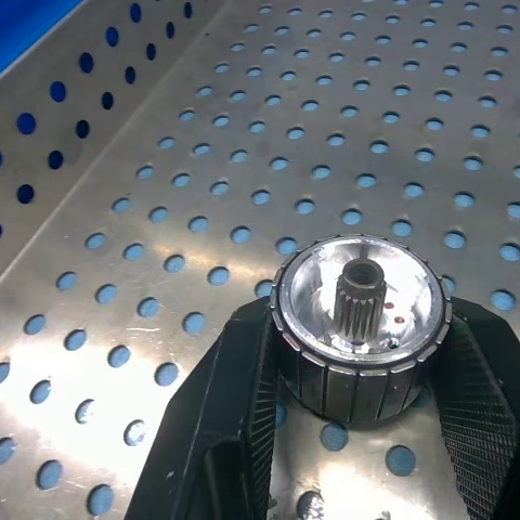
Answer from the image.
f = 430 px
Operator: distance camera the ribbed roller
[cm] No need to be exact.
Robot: 8
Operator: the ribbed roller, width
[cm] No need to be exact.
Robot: 3
